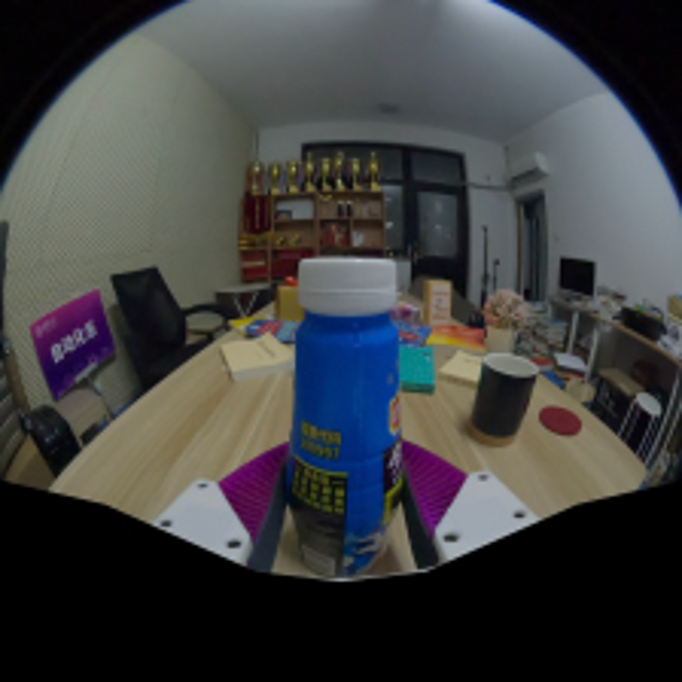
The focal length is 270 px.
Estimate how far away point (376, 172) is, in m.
2.98
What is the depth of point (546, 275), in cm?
274.8
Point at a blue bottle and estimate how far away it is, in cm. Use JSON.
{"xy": [345, 427], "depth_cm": 10.3}
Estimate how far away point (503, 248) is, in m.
3.36
